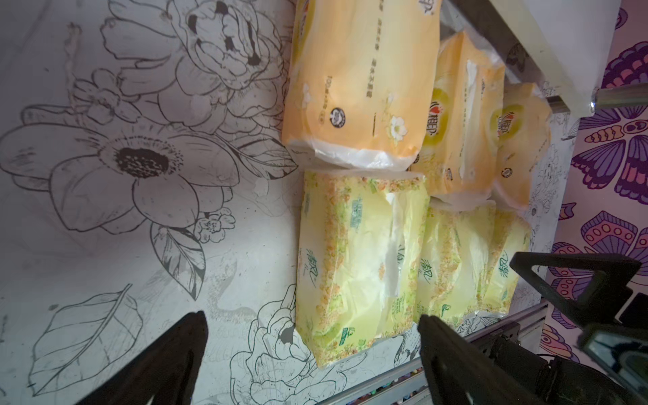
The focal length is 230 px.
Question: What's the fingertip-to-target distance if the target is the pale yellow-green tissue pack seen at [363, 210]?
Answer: roughly 75 millimeters

